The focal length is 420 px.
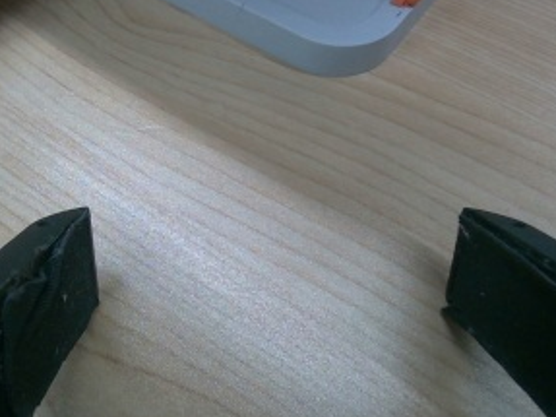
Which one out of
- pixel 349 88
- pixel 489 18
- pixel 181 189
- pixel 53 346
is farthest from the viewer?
pixel 489 18

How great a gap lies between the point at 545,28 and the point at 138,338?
164 millimetres

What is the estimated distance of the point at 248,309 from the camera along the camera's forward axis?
9.8 cm

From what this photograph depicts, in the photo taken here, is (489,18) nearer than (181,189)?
No

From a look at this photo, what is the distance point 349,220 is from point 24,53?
0.381ft

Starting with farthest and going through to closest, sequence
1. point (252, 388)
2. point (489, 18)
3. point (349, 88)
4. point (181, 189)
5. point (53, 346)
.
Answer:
point (489, 18), point (349, 88), point (181, 189), point (252, 388), point (53, 346)

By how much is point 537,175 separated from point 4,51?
0.547 ft

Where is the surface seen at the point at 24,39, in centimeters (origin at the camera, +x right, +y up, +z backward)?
(-8.5, 5.7, -13.2)

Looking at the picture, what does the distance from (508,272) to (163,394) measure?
7.0 cm

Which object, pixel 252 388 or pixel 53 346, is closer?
pixel 53 346

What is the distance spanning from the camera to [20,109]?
11.9cm

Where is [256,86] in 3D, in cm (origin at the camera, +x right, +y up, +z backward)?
(-0.7, 3.8, -12.9)

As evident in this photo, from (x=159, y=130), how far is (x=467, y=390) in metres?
0.099

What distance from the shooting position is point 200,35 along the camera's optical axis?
138 mm

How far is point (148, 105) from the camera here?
12.3cm

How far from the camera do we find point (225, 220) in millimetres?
108

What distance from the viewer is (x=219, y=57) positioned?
0.440 ft

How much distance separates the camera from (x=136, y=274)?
0.099m

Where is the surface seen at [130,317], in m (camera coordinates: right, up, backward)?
(-0.034, -0.025, -0.094)

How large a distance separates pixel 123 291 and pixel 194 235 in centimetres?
2.2

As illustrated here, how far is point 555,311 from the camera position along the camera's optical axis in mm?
67

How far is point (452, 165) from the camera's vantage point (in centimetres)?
12.2

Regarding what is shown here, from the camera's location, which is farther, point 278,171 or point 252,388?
point 278,171
